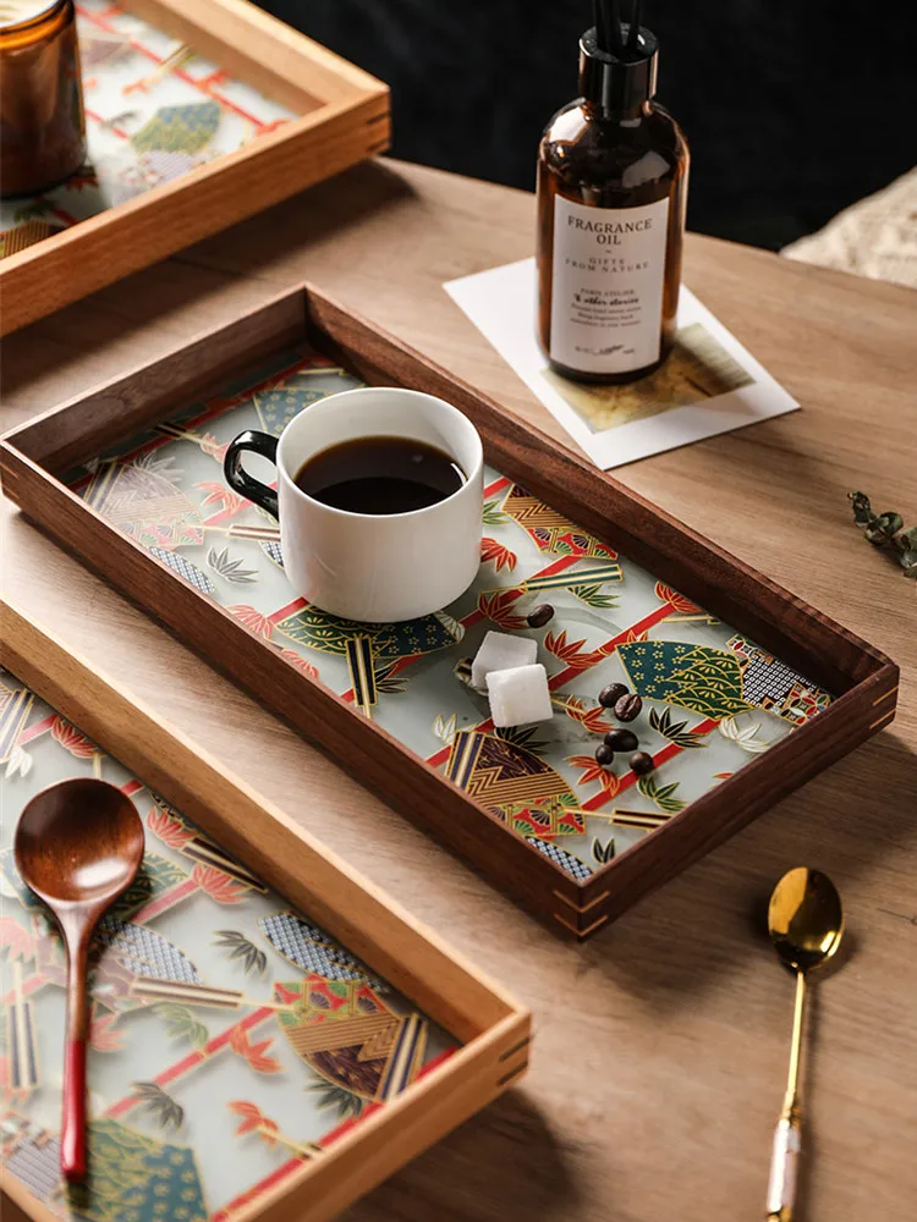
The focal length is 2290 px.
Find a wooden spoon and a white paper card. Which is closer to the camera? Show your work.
Wooden spoon: at (80, 891), depth ≈ 78.0 cm
White paper card: at (640, 406), depth ≈ 99.0 cm
Compare the depths: 78.0 < 99.0
Closer to the camera: wooden spoon
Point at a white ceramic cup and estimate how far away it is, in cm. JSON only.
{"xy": [371, 540], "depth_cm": 83.5}
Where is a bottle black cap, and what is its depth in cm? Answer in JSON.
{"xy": [619, 71], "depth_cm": 90.1}
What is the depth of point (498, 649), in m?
0.850
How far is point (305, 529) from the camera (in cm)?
84.7
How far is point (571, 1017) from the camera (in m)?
0.771
